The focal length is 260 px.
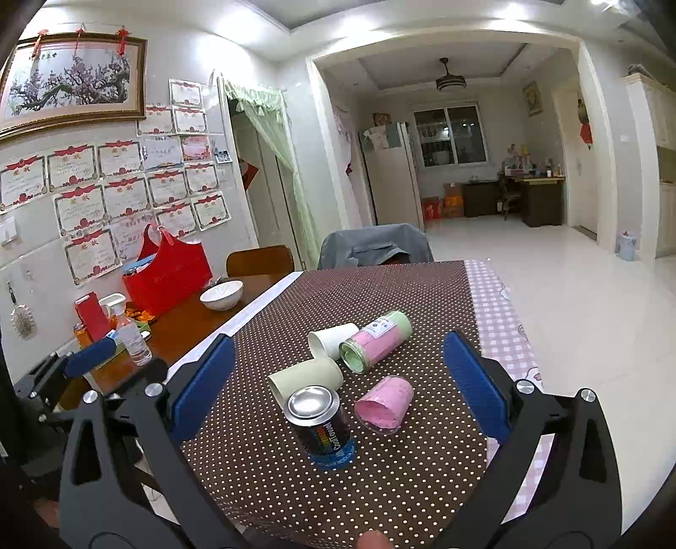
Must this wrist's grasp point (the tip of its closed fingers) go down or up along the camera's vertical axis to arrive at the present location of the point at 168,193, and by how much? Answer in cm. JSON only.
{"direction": "up", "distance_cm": 39.8}

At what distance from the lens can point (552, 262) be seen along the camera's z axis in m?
2.002

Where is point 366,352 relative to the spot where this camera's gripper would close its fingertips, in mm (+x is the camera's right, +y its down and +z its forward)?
(44, 117, 286)

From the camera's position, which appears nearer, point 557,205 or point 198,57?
point 198,57

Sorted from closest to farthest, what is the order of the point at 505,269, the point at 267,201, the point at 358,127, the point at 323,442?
1. the point at 323,442
2. the point at 505,269
3. the point at 267,201
4. the point at 358,127

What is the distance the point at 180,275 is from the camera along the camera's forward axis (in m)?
1.000

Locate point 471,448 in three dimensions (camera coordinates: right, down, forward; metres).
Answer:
(0.166, 0.237, 0.232)

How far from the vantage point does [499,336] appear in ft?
1.382

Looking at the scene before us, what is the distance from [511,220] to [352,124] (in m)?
2.986

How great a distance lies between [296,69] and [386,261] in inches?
93.32

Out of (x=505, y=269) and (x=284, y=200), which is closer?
(x=505, y=269)

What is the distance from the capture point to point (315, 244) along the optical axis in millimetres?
2742

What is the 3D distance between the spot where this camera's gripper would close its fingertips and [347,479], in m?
0.257

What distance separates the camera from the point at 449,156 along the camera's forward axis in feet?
14.646

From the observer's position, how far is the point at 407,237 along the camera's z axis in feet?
3.640

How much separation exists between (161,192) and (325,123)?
1.777m

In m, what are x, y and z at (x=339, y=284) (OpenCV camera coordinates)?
(-0.002, 0.076, 0.838)

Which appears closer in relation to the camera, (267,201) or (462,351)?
(462,351)

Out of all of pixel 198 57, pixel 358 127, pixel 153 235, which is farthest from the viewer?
pixel 358 127

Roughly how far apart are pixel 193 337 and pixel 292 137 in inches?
90.89

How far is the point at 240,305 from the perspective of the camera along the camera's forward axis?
0.844 metres

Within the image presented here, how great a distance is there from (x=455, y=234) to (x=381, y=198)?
4.180ft

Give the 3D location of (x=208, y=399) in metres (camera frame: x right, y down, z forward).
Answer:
(-0.051, 0.054, 0.081)

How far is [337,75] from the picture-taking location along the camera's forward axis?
2967 millimetres

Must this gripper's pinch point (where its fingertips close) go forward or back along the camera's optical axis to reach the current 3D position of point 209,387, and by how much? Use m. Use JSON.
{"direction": "back", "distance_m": 0.046}

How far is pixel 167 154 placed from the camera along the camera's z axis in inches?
44.39

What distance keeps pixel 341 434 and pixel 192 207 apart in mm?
1460
